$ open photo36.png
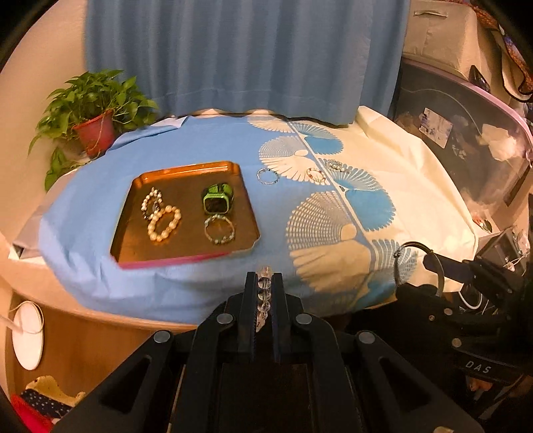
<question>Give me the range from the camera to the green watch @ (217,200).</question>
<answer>33.7 cm.</answer>
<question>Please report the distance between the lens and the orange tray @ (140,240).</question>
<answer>30.2 cm.</answer>
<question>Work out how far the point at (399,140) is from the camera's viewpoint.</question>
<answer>61.8 cm.</answer>
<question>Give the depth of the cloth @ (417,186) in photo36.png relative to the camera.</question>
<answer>51.8 cm.</answer>
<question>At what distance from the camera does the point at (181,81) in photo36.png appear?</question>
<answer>53.8 cm.</answer>
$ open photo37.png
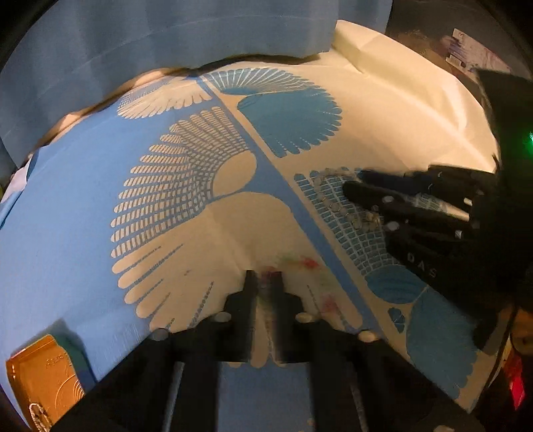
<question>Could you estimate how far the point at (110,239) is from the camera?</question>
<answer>13.7 cm.</answer>
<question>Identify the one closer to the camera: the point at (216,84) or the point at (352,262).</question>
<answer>The point at (352,262).</answer>
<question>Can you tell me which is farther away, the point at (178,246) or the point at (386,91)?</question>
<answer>The point at (386,91).</answer>
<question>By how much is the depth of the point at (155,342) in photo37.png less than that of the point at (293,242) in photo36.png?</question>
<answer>26.6 cm.</answer>
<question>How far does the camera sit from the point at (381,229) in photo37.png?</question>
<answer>14.8 cm.</answer>
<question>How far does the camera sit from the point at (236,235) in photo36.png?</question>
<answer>32.9 cm.</answer>
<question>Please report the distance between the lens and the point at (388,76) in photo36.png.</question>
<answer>54.9 cm.</answer>
